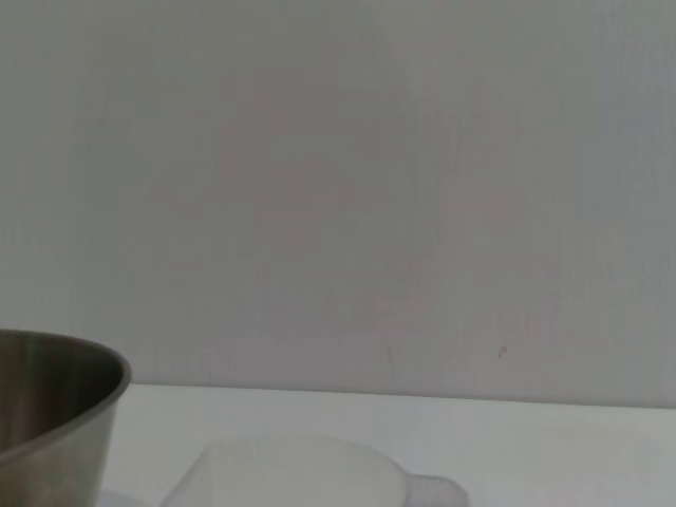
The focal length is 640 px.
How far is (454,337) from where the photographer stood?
0.497 metres

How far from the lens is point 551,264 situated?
0.479 m

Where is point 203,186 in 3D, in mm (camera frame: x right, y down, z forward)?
(-108, -52, 486)

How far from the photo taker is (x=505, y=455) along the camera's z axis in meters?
0.427

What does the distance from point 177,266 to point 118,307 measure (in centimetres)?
6.1

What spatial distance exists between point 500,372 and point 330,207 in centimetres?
18.4

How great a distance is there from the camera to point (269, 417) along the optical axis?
476mm

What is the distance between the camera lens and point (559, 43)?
445 mm

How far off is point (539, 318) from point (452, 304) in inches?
2.59

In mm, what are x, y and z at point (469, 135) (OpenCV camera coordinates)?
(90, -86, 462)

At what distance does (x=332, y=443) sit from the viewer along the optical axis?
436 mm

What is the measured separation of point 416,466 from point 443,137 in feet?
0.748

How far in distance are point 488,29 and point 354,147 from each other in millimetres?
123

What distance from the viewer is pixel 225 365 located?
51.9 centimetres

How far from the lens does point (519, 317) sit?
49.0 cm

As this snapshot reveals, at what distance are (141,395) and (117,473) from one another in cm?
11.2

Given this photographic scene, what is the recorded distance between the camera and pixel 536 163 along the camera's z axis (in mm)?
463

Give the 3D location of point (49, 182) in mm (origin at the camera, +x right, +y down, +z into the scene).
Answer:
(-227, -56, 495)
